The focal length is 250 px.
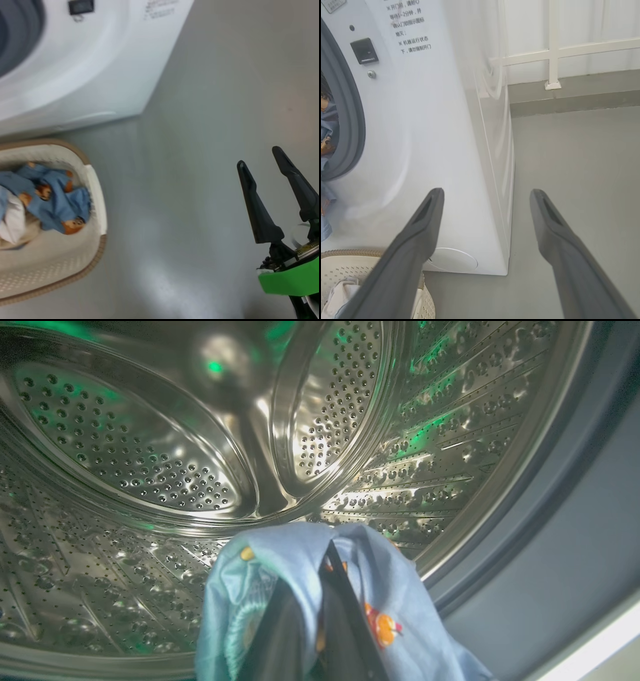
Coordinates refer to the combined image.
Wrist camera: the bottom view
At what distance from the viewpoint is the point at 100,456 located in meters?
0.304

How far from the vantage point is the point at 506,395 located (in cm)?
22.7

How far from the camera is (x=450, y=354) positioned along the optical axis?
0.285 metres

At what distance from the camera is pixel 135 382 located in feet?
0.850

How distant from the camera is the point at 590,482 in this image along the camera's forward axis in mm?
118

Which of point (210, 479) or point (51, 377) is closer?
point (51, 377)

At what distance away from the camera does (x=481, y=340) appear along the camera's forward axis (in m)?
0.244

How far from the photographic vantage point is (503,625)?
140 mm

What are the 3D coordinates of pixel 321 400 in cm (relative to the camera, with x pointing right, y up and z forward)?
(0.4, 16.8, 36.5)

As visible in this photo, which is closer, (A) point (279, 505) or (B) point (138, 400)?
(B) point (138, 400)

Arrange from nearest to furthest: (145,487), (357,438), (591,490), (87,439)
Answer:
(591,490) → (87,439) → (145,487) → (357,438)

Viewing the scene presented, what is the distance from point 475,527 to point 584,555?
0.061 metres

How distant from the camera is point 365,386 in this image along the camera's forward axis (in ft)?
1.240

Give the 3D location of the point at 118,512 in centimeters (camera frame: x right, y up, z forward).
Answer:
(-28.6, 0.2, 34.2)

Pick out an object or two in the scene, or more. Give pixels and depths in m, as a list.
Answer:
- steel drum (150, 451): 0.321 m

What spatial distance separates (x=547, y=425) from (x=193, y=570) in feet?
1.274

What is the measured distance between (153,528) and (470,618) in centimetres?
40.6

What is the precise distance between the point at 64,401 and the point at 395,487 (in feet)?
1.366
